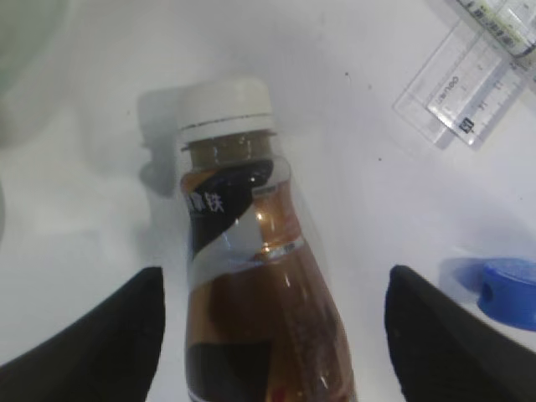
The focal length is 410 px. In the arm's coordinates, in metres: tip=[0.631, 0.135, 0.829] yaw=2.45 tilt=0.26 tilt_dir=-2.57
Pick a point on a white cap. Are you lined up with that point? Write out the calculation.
White cap: pixel (233, 105)
Where the gripper would land: (274, 289)
Error right in the picture ~ -0.012 m
Error up in the picture ~ 0.056 m
Picture right, in the arm's axes = (cos(yaw), sin(yaw)) = (cos(2.45), sin(2.45)) = (-0.770, 0.638)
Picture up, in the arm's axes = (-sin(yaw), cos(yaw)) = (-0.638, -0.770)
Move = error right * picture right + error up * picture up = -0.012 * (-0.770, 0.638) + 0.056 * (-0.638, -0.770) = (-0.026, -0.051) m
Target = tip + move = (0.631, 0.135) + (-0.026, -0.051) = (0.605, 0.084) m
Length of the move = sqrt((-0.026)**2 + (-0.051)**2) = 0.057 m
Lined up (within 0.02 m)? 0.057 >= 0.02, so no
